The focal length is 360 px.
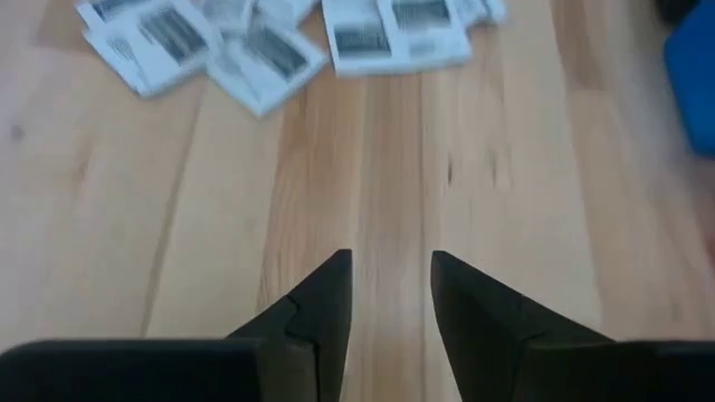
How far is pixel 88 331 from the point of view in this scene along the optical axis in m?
0.149

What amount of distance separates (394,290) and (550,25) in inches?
8.66

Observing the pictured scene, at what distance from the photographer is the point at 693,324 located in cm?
19.5

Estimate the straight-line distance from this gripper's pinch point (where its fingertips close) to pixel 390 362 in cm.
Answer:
7.8

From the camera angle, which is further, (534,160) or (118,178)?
(534,160)

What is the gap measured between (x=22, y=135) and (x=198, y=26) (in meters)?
0.102

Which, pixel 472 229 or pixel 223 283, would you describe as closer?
pixel 223 283

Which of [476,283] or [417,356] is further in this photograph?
[417,356]

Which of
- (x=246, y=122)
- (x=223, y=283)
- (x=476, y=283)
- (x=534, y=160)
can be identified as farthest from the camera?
(x=534, y=160)

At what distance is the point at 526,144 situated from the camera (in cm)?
21.6

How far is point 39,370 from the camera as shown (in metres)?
0.036

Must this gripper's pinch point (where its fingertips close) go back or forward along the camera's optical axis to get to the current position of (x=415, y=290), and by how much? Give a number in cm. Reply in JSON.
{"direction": "forward", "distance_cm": 6.8}

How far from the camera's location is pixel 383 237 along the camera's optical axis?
183 mm

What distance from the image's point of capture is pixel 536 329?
61 mm

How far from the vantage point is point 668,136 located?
0.779 feet

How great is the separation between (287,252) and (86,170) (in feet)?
0.337

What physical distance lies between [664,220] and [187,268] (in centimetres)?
26.6

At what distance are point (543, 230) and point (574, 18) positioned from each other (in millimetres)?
170

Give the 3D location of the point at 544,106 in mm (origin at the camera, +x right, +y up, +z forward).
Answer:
(118, 61, 229)

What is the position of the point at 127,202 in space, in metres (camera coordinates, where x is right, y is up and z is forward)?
(-0.107, 0.000, 0.168)

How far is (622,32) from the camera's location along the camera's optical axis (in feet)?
0.865

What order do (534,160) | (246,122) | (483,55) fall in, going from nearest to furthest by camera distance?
(246,122) → (534,160) → (483,55)

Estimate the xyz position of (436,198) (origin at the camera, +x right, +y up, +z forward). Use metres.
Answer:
(0.042, 0.002, 0.195)

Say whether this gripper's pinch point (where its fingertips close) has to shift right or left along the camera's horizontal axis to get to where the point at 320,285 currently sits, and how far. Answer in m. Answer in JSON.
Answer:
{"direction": "left", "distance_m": 0.019}

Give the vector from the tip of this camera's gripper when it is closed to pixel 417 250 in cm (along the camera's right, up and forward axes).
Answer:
(2.0, -0.6, 7.5)

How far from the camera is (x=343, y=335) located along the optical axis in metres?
0.085

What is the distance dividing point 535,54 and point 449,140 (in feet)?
0.323
